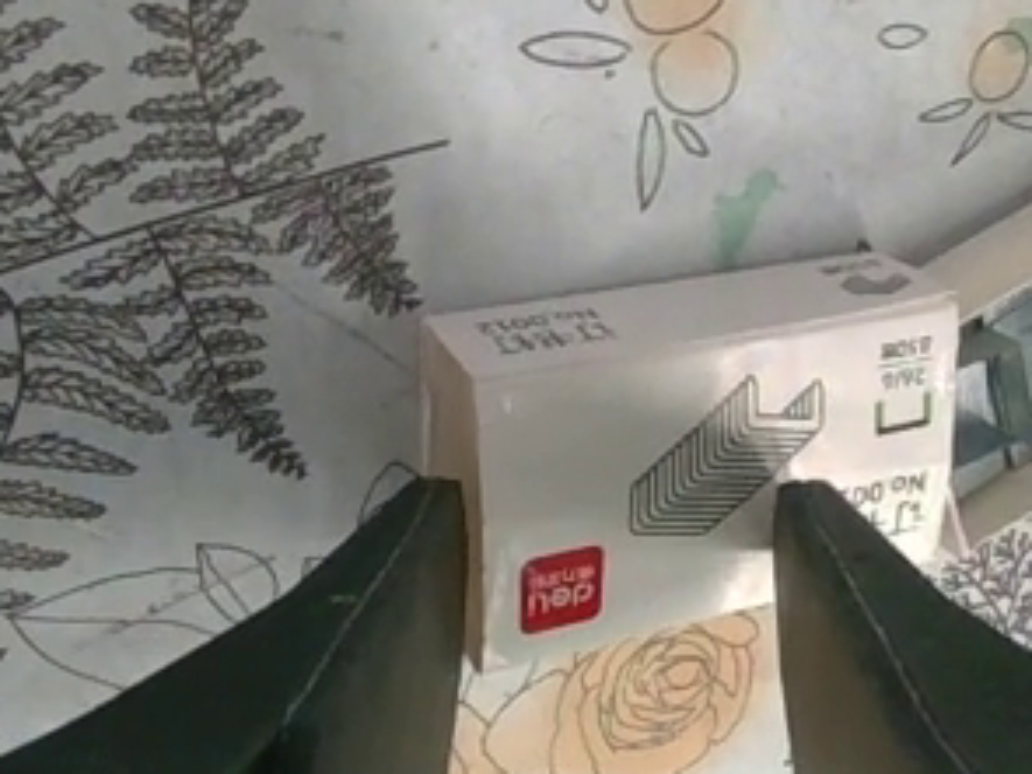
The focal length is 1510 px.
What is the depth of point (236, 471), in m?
0.142
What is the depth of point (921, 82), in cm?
16.4
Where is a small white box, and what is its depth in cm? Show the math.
Location: (634, 408)
Endpoints: (675, 280), (723, 610)
Apparent size = √((723 - 675)² + (610 - 280)²) = 333 px
True size ≈ 3.4 cm
Depth = focal length · true size / apparent size = 1510 · 3.4 / 333 = 15.4 cm
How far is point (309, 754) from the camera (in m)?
0.077
